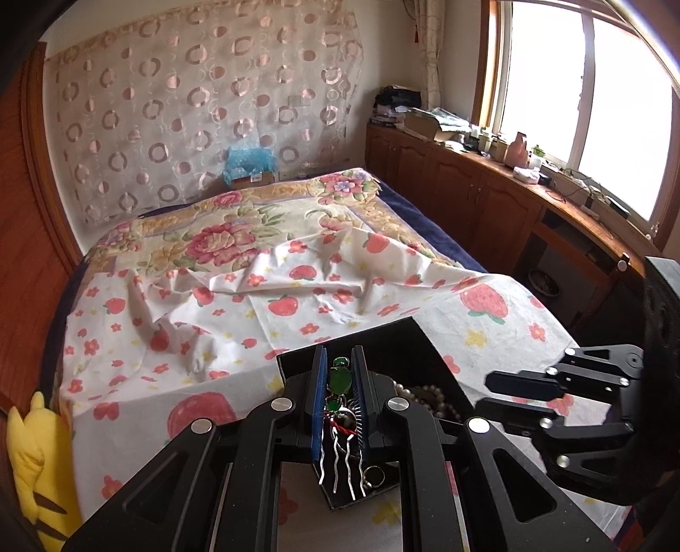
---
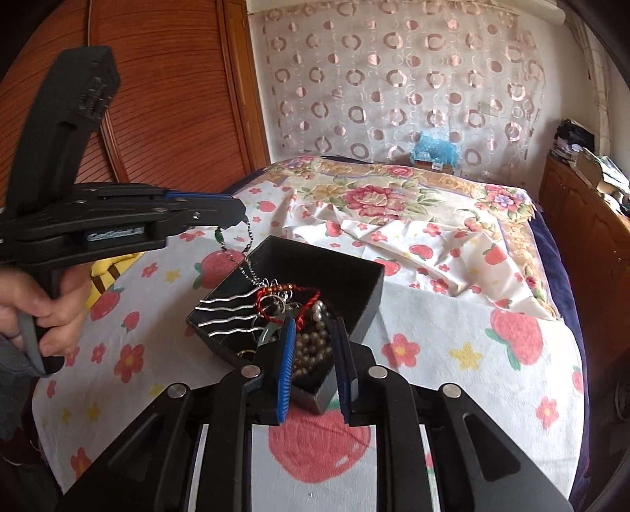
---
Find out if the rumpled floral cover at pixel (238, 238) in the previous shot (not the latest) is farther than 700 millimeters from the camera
Yes
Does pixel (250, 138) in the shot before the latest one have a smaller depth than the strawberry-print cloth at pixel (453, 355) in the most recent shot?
No
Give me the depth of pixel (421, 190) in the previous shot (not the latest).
Approx. 1617 millimeters
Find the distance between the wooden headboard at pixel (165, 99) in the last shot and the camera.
Approx. 667 millimeters
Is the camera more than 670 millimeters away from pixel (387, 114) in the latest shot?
Yes
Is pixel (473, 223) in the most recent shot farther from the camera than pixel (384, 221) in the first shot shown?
No
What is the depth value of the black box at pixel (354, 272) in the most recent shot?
Approx. 215 millimeters
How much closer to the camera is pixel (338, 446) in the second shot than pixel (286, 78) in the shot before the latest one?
1196 millimeters
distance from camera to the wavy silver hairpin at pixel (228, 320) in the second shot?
Approx. 205 millimeters
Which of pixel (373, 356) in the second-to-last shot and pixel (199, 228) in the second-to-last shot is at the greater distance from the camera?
Pixel (199, 228) in the second-to-last shot
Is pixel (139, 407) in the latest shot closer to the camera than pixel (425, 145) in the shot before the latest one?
Yes
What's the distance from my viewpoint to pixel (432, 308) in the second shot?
Approx. 229 millimeters
